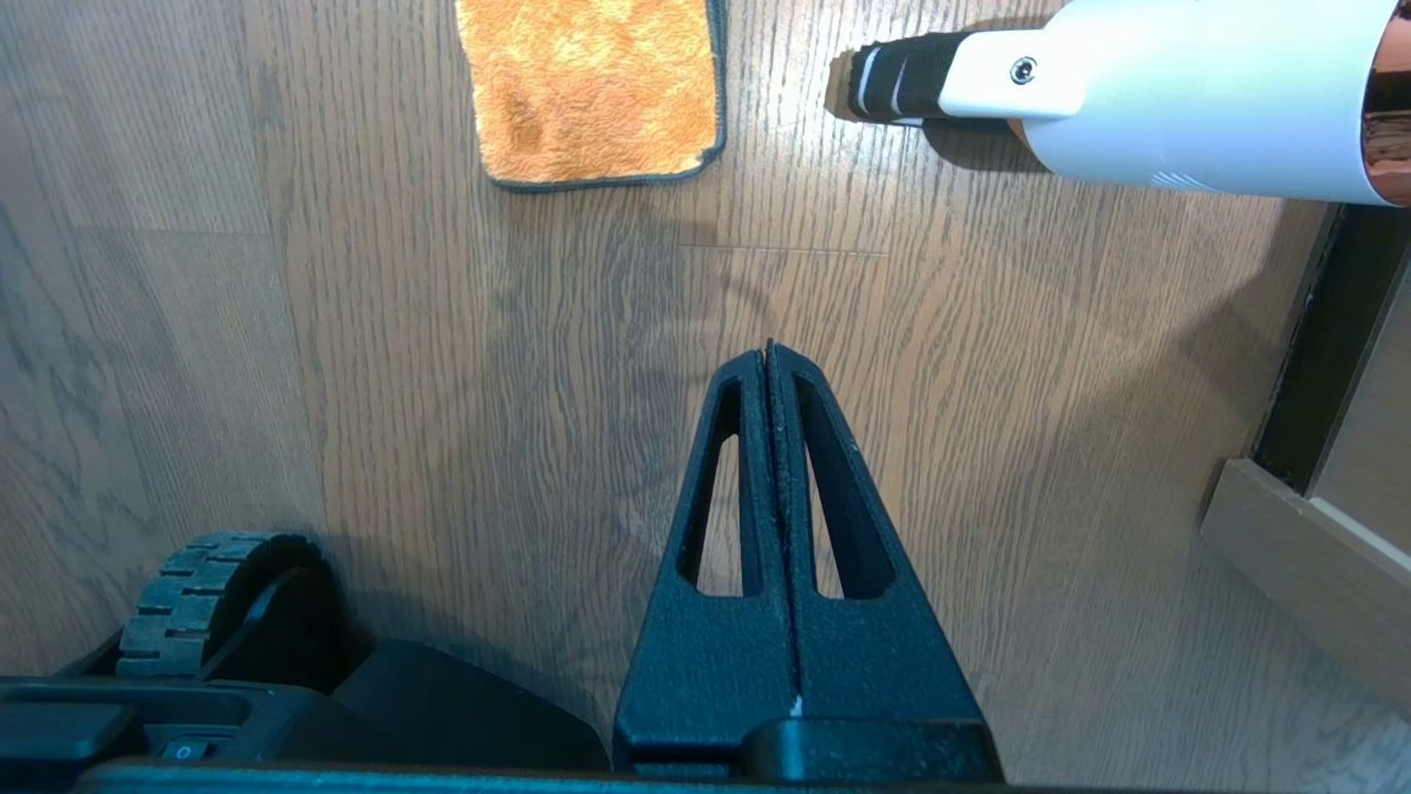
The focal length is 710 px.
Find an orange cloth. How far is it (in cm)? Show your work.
Position in the image: (590, 67)
Endpoints: (474, 93), (715, 80)
Apparent size = sqrt((715 - 474)^2 + (93 - 80)^2) = 241 px
Physical size: about 13.6 cm
Depth = focal length * physical size / apparent size = 710 * 13.6 / 241 = 40.1 cm
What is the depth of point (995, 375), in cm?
45.1
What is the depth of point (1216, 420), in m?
0.47
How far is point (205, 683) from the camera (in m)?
0.36
